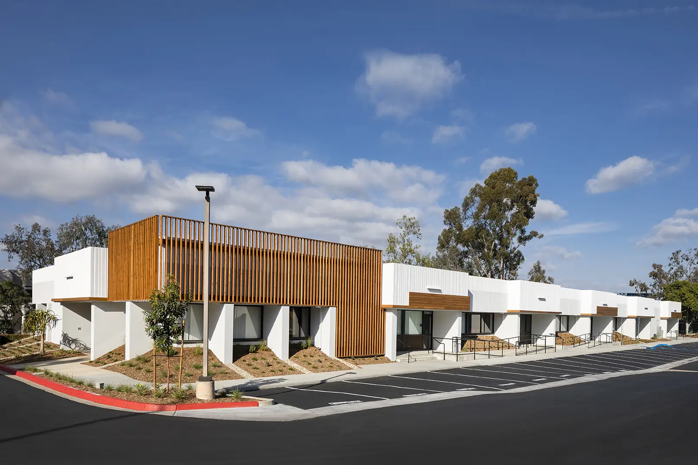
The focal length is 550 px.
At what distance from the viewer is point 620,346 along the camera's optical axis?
5031 centimetres

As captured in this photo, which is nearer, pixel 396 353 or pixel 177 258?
pixel 177 258

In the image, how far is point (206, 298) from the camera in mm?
17031

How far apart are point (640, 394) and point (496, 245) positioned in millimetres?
42339

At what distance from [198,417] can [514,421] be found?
338 inches

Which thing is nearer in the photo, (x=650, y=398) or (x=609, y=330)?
(x=650, y=398)

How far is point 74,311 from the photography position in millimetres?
33219

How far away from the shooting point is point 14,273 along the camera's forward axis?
60.6 metres

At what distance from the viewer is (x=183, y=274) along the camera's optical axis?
74.5 feet

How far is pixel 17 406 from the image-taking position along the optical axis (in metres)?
15.5

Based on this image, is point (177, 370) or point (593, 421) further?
point (177, 370)

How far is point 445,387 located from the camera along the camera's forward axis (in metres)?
21.9

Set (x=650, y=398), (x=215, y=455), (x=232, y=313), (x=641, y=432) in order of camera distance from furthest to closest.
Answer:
(x=232, y=313) → (x=650, y=398) → (x=641, y=432) → (x=215, y=455)

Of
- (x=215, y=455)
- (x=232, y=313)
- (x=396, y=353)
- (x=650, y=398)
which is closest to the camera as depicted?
(x=215, y=455)

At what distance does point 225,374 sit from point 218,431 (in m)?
9.29

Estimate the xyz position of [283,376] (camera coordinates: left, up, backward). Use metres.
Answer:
(2.78, -6.14, -23.22)

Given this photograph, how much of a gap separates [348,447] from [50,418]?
785 centimetres

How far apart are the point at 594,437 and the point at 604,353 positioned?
3287 cm

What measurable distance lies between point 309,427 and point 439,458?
160 inches

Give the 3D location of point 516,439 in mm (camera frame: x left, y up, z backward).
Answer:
(-3904, -4834, -12742)

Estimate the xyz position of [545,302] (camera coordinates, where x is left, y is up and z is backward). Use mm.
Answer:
(-15922, -5659, -44281)

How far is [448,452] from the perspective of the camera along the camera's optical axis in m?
11.3

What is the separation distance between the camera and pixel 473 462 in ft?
34.7
